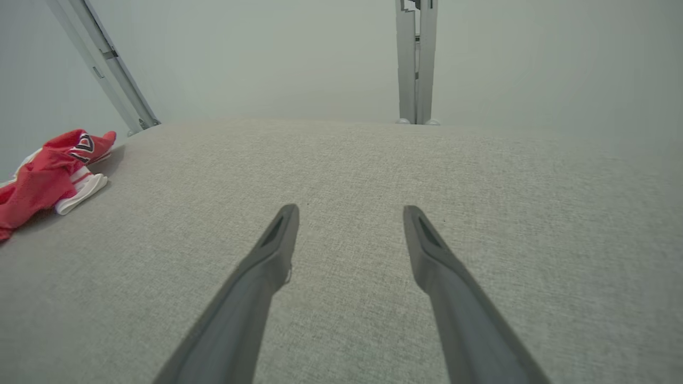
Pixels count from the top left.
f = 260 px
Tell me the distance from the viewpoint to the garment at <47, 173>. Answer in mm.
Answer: 289 mm
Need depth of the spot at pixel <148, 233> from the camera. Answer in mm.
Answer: 247 mm
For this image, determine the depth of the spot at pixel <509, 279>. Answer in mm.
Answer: 156 mm
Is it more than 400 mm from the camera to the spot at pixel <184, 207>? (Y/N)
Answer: N
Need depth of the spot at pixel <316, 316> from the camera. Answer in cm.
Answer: 15.9 cm
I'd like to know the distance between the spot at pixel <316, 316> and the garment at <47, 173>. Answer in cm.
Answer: 36.2 cm
